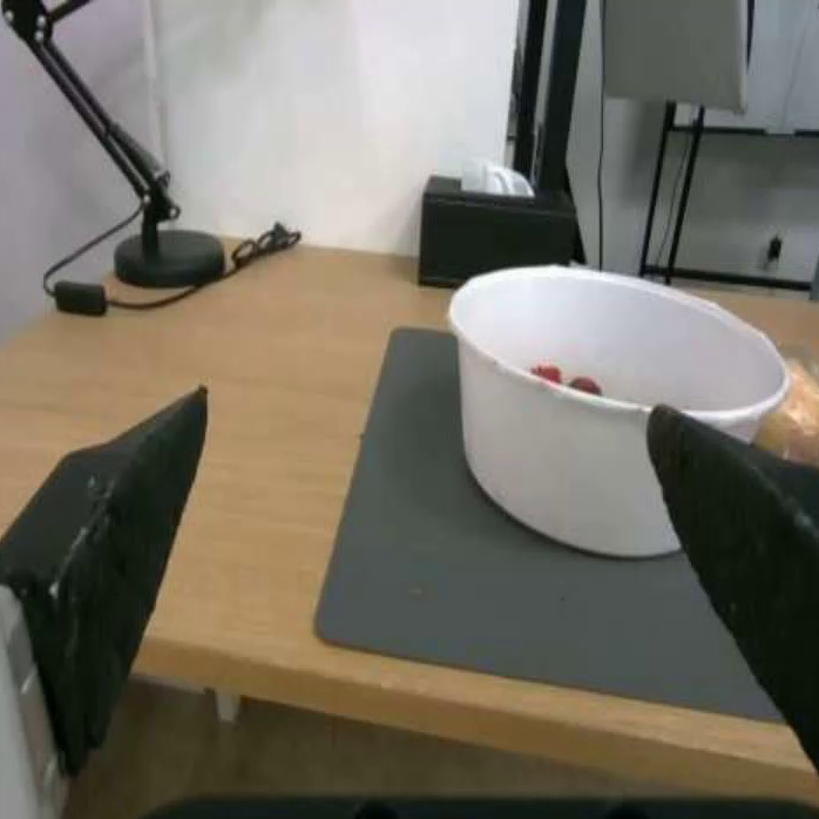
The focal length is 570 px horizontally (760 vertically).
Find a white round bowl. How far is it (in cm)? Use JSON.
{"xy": [559, 453], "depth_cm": 36.0}
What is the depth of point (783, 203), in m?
2.658
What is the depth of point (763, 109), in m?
2.463
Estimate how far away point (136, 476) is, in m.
0.096
